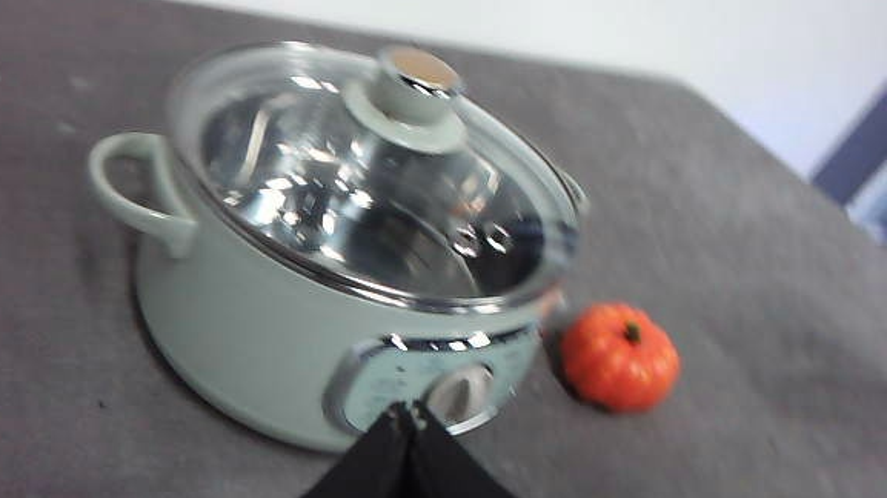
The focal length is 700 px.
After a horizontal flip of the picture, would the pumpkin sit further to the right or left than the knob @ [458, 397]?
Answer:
Left
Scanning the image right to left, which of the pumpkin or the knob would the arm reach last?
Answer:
The knob
